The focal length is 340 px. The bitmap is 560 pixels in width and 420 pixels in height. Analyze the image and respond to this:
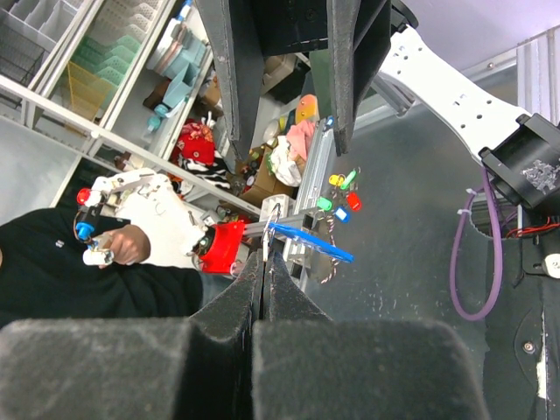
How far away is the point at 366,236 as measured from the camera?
0.65 metres

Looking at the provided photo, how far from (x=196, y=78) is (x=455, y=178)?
183.1 centimetres

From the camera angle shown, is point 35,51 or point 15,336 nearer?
point 15,336

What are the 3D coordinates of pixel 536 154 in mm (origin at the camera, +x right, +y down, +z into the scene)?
(254, -57, 338)

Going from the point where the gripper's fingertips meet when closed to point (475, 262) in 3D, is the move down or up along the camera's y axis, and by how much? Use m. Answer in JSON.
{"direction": "down", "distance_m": 0.050}

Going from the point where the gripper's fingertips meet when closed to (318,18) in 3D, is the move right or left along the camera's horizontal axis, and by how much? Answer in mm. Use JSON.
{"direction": "right", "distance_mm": 24}

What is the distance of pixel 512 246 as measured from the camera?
446 millimetres

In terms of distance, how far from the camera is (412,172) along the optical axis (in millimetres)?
631

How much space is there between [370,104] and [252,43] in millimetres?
710

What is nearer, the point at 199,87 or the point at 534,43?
the point at 534,43

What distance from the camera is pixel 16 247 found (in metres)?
0.86

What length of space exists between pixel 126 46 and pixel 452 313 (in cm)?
207.5

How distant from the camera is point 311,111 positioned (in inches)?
82.89

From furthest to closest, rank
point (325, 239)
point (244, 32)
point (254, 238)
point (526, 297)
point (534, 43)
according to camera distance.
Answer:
1. point (254, 238)
2. point (325, 239)
3. point (534, 43)
4. point (526, 297)
5. point (244, 32)

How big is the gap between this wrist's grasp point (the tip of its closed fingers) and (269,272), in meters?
0.04

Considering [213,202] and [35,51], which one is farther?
[213,202]

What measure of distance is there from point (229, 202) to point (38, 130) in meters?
1.11

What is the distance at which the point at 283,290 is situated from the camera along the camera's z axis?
0.10 metres

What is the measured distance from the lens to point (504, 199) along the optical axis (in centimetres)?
47.9

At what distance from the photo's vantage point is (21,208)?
1938mm

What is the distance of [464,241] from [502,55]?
33.8 cm

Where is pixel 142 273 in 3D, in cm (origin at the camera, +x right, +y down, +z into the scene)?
(-43.2, 19.0, 105.4)

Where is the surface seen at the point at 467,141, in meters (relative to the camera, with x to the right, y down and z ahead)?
(0.206, -0.079, 0.380)

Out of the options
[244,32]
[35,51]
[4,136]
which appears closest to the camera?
[244,32]

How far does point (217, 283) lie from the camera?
3.619ft

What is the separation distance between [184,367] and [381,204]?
65.2 cm

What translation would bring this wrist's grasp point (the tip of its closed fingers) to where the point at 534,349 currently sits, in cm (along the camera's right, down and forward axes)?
(29.2, 13.6, 23.6)
